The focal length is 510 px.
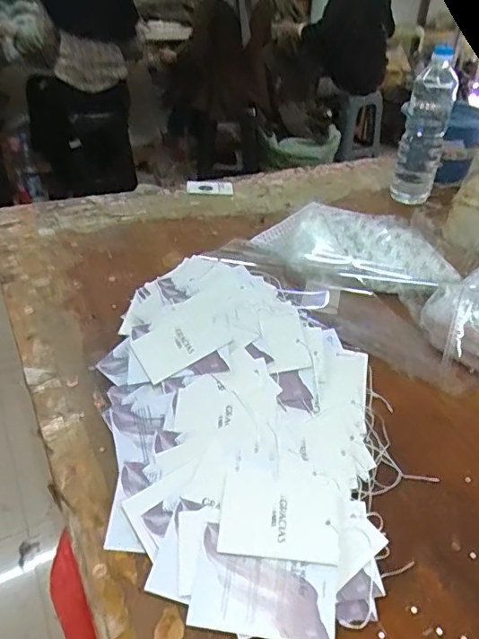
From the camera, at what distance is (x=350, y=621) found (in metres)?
0.358

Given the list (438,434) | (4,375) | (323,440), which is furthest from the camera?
(4,375)

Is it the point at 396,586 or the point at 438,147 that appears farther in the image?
the point at 438,147

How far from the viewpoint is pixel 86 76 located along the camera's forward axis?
2360 millimetres

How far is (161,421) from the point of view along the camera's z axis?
1.515 ft

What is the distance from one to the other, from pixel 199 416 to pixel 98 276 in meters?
0.335

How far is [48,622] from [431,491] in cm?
89.1

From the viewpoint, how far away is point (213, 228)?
88.2cm

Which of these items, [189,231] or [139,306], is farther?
[189,231]

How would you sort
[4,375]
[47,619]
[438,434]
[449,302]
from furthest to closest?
[4,375]
[47,619]
[449,302]
[438,434]

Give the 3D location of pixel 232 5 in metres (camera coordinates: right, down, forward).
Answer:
(-0.029, -1.348, 2.196)

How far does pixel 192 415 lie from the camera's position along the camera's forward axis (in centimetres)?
46.0

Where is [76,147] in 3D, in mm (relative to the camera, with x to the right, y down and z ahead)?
(-758, -800, 2378)

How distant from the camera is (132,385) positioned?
0.494 m

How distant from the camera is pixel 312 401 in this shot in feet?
1.559

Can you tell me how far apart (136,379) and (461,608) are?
327mm

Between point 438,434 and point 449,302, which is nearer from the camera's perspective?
point 438,434

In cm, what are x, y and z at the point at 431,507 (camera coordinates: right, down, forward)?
(16.6, 16.2, 43.9)

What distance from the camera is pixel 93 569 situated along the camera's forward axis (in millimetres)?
381

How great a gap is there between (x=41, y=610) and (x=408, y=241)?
39.01 inches

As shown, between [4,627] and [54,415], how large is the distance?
775mm

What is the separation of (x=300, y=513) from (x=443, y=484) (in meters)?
0.150

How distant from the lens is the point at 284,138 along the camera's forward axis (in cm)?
272.2
